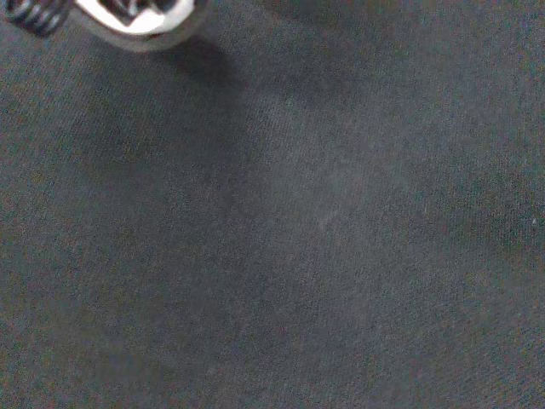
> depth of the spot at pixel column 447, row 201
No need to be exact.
Approximately 12 cm.
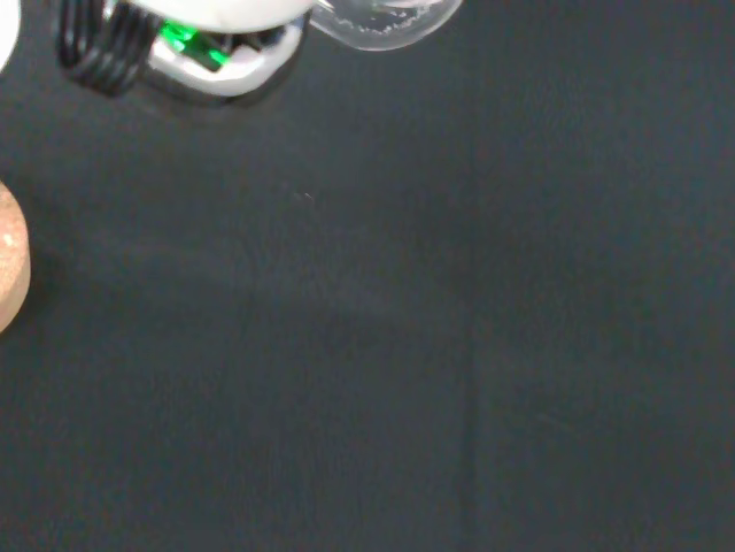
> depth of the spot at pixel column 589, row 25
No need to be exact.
Approximately 50 cm.
